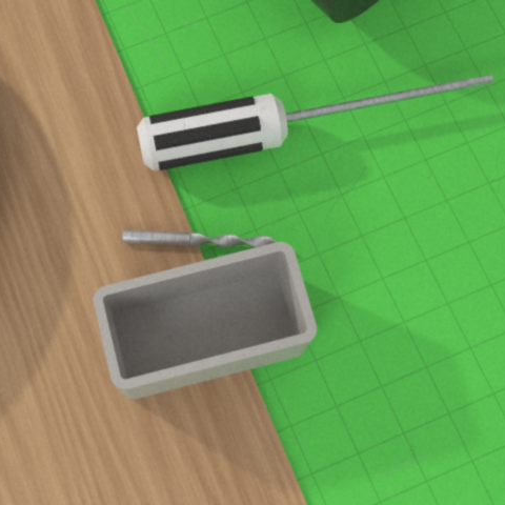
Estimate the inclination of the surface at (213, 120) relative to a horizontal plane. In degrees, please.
8
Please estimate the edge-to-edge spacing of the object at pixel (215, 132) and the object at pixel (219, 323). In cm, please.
4
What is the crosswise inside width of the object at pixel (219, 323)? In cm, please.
3
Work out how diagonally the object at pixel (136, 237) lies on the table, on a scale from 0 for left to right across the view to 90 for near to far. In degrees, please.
2
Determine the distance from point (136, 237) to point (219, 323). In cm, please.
4
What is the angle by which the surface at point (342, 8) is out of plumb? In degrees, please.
0
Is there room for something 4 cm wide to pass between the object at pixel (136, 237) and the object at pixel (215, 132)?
No.
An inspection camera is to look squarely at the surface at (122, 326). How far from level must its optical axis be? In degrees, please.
89
